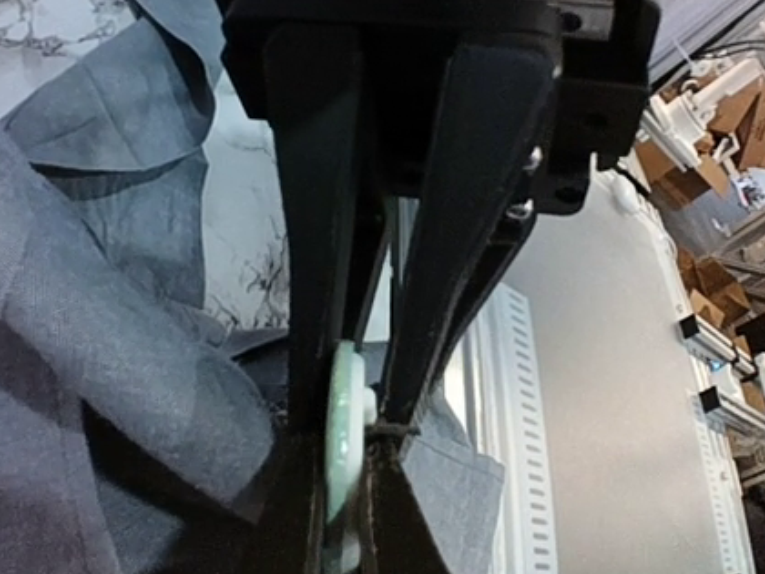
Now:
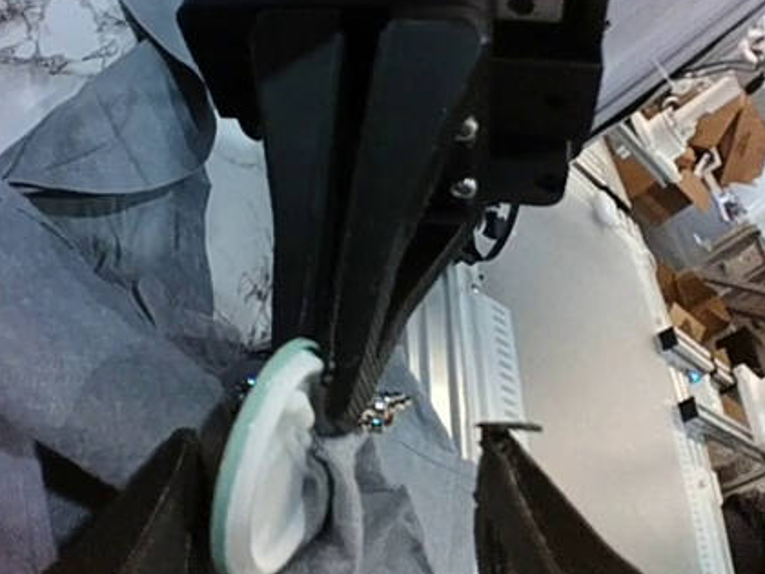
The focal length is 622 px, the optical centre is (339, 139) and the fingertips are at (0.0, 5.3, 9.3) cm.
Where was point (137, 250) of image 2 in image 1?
[125, 236]
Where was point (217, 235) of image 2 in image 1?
[218, 221]
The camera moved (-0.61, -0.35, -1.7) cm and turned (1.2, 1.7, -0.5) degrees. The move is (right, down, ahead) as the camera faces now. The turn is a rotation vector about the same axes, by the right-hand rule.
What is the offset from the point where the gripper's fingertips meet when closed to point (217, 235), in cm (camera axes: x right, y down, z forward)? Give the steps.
In image 1: (218, 221)
Lens distortion: small
Corrected for the turn = (218, 221) rotated by (-1.2, -1.7, 0.5) degrees = (198, 234)
Disparity in x = 198 - 217 = -19 px
Pixels from centre = 198 - 339 = -141 px
Depth = (focal length * move right - pixels from centre * move ahead) / disparity = (622 * (-0.61) - (-141) * (-1.7)) / (-19) = (-379.42 - 239.7) / (-19) = -619.12 / (-19) = 32.6 cm
Right of the camera: about -6.5 cm
Down from the camera: about 5.2 cm
Offset = (right, down, depth) - fingertips = (-6.5, 5.2, 32.6) - (0.0, 5.3, 9.3) = (-6.5, -0.1, 23.3) cm
Would closing now pinch that exact spot? no
